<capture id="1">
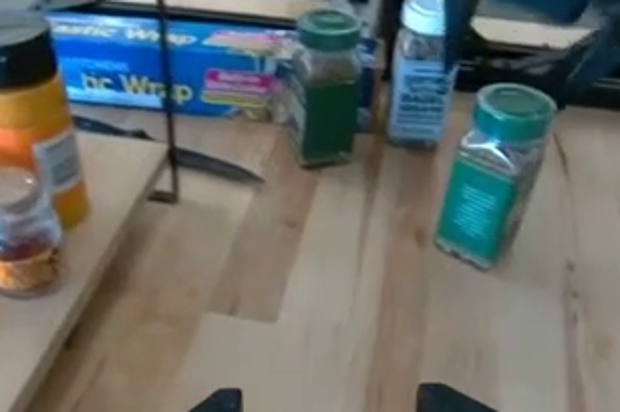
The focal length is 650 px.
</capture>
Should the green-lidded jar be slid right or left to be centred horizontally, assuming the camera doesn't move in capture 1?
Left
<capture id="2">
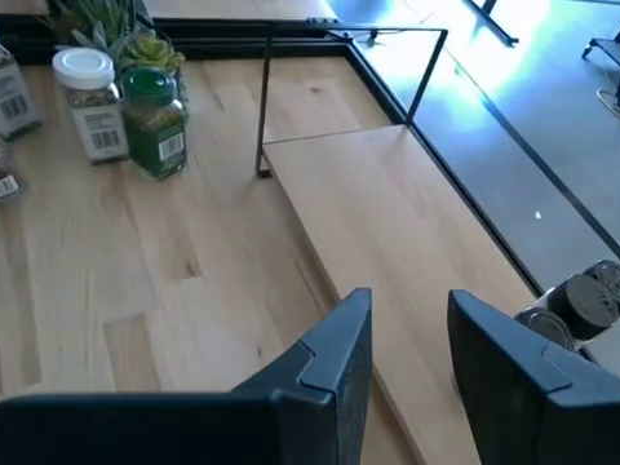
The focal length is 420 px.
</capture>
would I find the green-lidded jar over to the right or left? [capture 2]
Left
